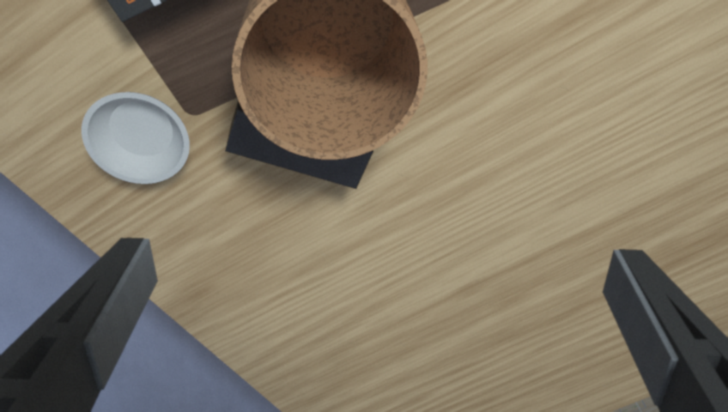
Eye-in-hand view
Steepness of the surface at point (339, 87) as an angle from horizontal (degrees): 85
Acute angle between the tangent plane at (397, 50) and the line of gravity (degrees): 4
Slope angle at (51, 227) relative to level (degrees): 90
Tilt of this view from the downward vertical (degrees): 35
